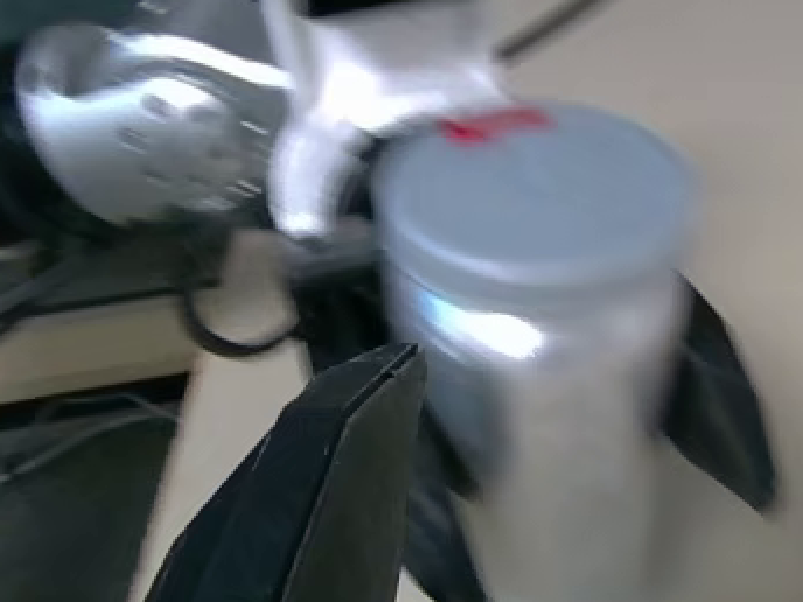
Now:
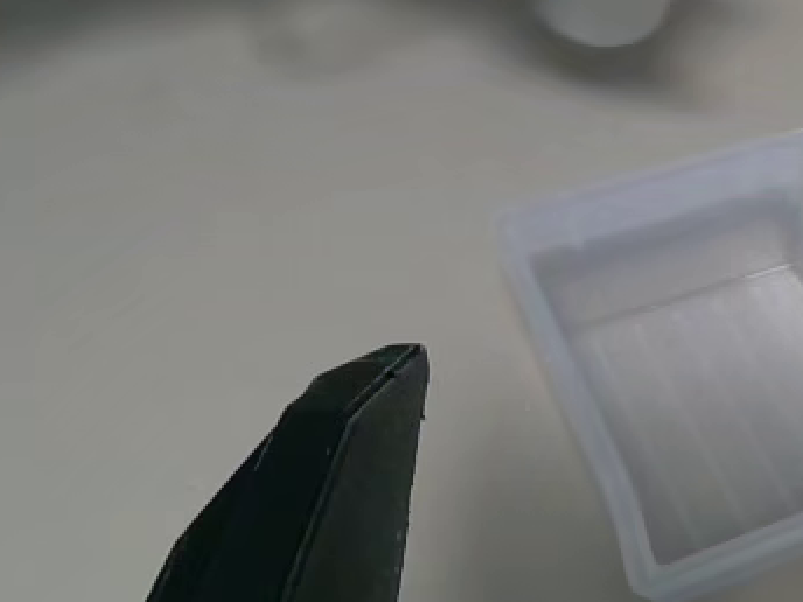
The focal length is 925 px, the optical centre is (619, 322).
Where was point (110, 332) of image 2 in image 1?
out of view
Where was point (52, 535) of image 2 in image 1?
out of view
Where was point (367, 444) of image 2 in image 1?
on the gripper
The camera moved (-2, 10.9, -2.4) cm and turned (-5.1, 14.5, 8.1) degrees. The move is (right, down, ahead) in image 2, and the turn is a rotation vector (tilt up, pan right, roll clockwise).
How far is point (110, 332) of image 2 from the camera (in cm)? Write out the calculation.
Same point in image 1: out of view, so can't triangulate
Depth: about 27.4 cm
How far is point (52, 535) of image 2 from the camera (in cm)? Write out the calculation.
Same point in image 1: out of view, so can't triangulate
Depth: about 22.6 cm
